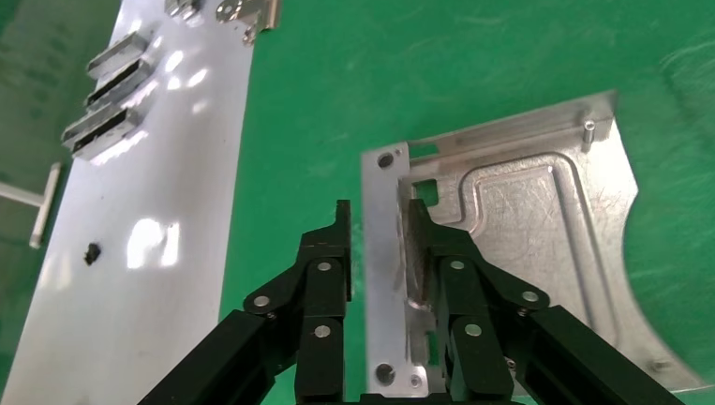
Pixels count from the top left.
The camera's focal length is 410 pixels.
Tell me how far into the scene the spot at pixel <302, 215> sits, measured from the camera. 24.2 centimeters
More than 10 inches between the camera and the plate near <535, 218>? no
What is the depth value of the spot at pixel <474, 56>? 22.6 centimeters
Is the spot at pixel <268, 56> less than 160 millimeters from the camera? no
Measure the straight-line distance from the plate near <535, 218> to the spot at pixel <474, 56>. 10.0 centimeters
